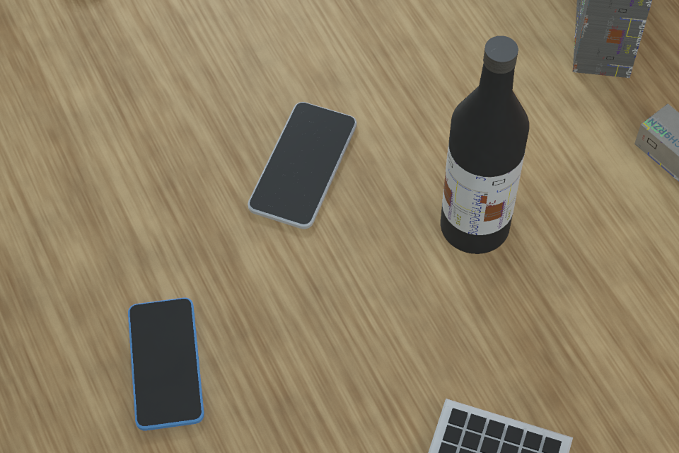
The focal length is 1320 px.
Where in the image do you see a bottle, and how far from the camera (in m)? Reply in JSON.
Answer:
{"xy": [485, 156], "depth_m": 1.263}

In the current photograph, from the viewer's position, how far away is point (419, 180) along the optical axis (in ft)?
4.827

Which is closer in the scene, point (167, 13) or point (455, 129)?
point (455, 129)

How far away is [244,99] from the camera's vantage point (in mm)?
1531

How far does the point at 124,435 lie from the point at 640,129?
0.650m

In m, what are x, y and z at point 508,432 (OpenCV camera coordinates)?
(0.165, 0.201, 1.297)

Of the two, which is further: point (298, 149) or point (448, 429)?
point (298, 149)

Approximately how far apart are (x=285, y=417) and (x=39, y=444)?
0.245 meters

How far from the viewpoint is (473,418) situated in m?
1.305

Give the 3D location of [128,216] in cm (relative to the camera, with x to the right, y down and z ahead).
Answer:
(-23.1, -1.1, 145.0)

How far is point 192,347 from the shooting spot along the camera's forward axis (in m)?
1.358

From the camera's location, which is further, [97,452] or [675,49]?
[675,49]

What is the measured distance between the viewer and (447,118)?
1.515 m

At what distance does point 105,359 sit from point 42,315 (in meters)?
0.087

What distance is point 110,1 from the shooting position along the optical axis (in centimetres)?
161.0

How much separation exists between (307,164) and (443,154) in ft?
0.507

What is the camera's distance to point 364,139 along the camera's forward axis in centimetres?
150.1

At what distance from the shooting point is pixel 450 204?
1369 millimetres
